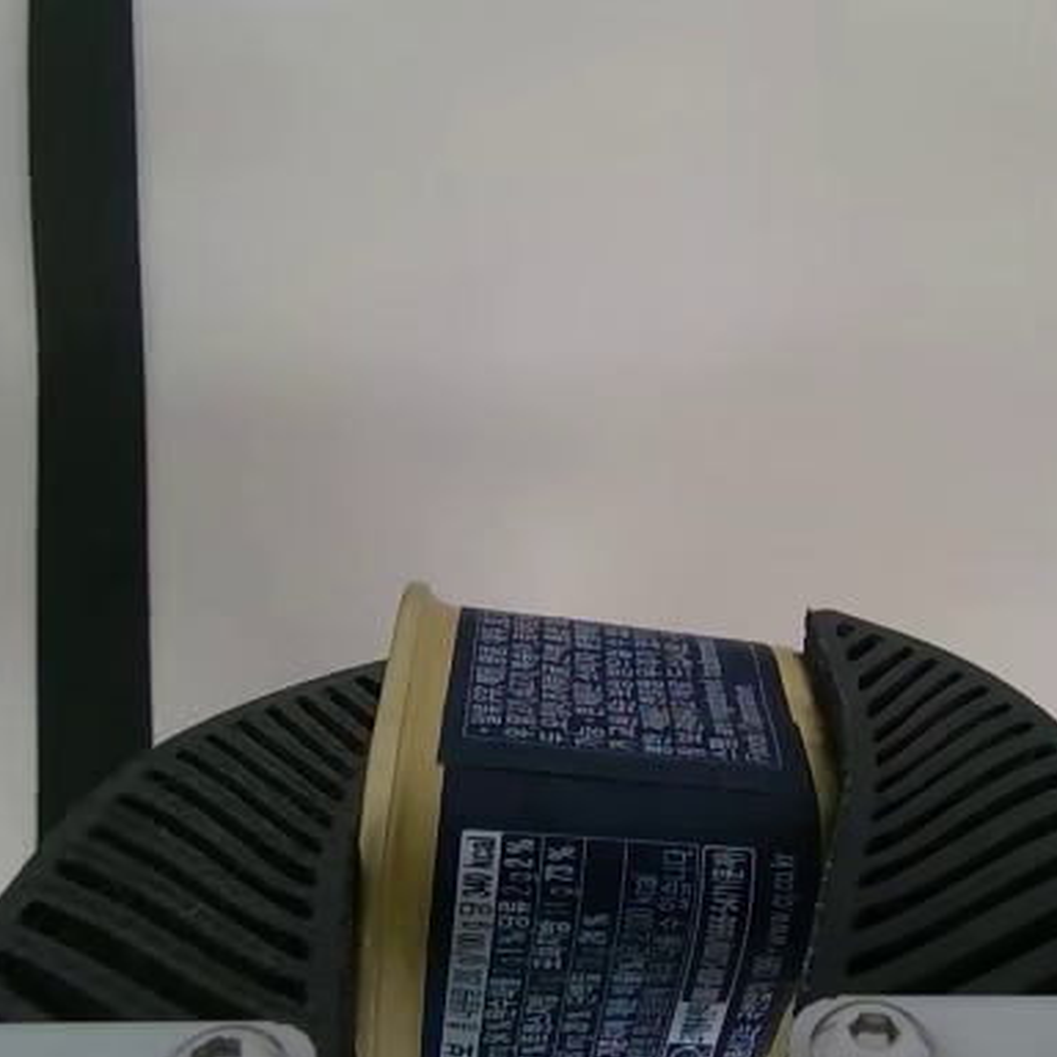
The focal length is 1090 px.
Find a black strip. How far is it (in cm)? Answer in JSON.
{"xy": [92, 571], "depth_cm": 24.7}
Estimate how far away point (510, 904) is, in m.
0.097
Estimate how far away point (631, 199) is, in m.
0.300
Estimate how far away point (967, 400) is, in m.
0.314
